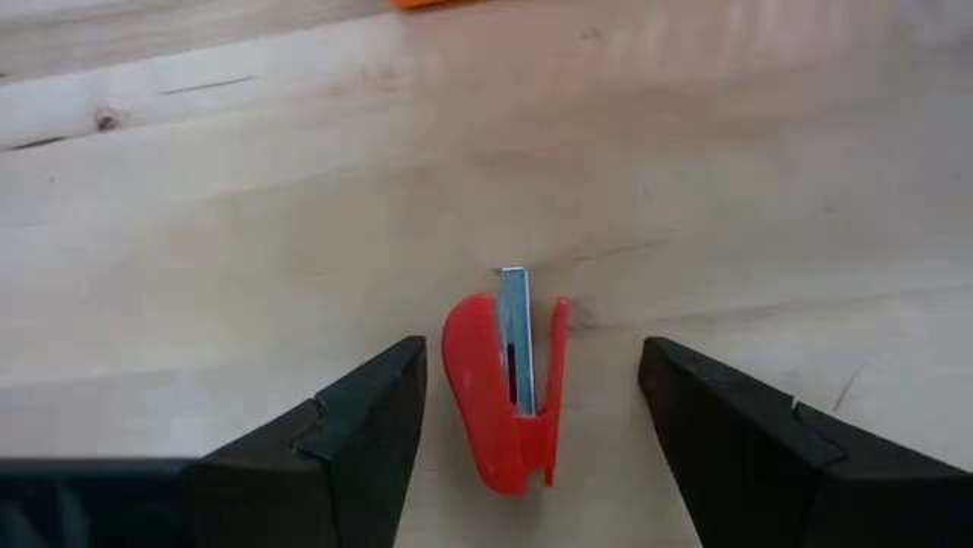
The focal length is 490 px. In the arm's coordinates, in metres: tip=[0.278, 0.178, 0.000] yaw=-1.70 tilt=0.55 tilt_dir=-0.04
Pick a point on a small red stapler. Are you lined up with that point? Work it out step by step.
Small red stapler: at (510, 388)
Going straight down, the gripper lands at: (535, 365)
Error right in the image: about -0.005 m
Error up in the image: about -0.005 m
Image right, in the arm's axes = (cos(yaw), sin(yaw)) = (cos(-1.70), sin(-1.70)) = (-0.129, -0.992)
Image up, in the arm's axes = (-sin(yaw), cos(yaw)) = (0.992, -0.129)
Move = error right * image right + error up * image up = -0.005 * (-0.129, -0.992) + (-0.005) * (0.992, -0.129) = (-0.004, 0.006) m
Target = tip + move = (0.278, 0.178) + (-0.004, 0.006) = (0.274, 0.184) m
Distance to move = sqrt((-0.004)^2 + 0.006^2) = 0.007 m
Lined up (within 0.02 m)? 0.007 < 0.02, so yes
